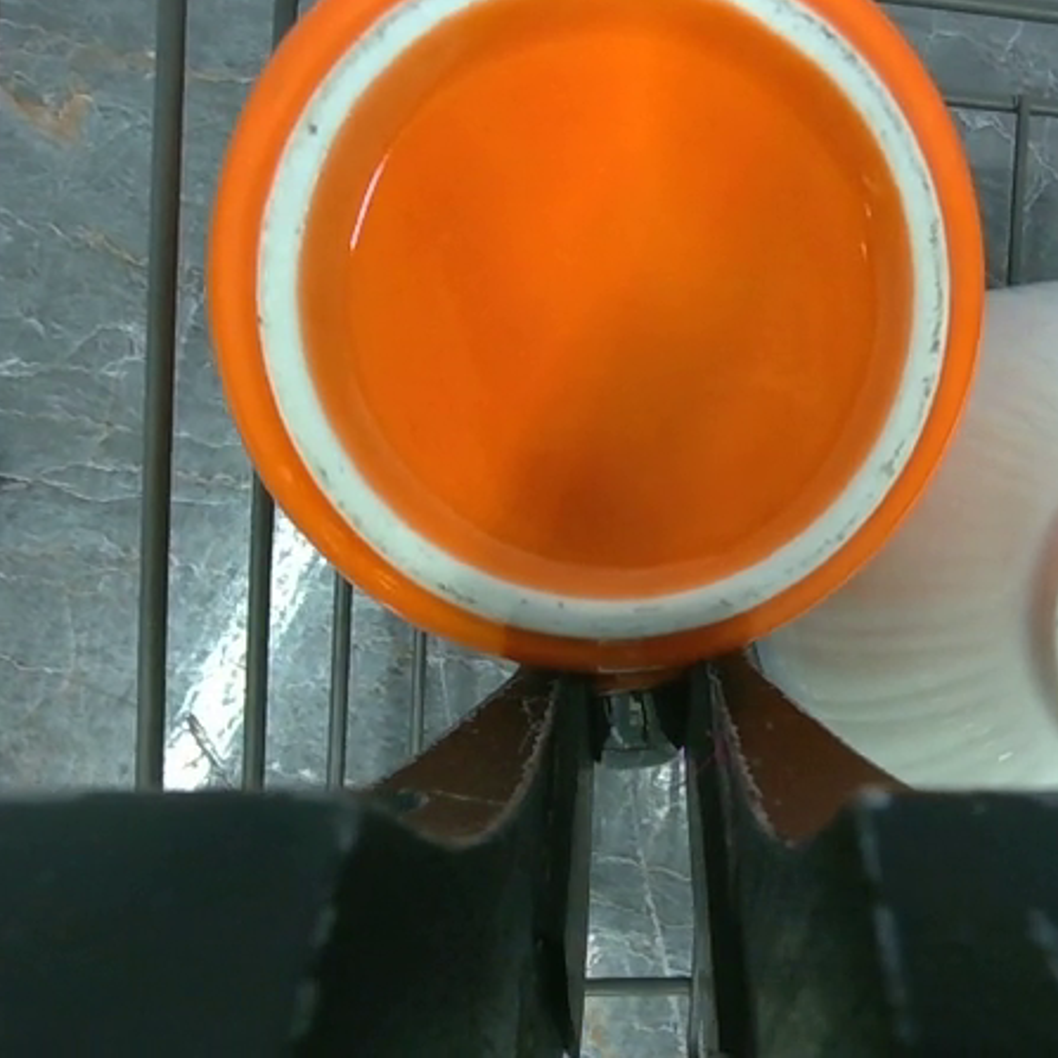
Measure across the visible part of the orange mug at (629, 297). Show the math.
Physical span ≈ 7.8 cm
Edges: (211, 297), (981, 297)
Apparent span = 981 − 211 = 770 px
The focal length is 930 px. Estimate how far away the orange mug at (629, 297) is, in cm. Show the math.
Depth = focal length × physical span / apparent span = 930 × 7.8 / 770 = 9.4 cm
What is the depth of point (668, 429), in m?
0.102
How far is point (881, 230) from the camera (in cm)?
9.8
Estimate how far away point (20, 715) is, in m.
0.198
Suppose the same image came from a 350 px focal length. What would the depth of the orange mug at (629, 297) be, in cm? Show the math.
Depth = focal length × physical span / apparent span = 350 × 7.8 / 770 = 3.5 cm
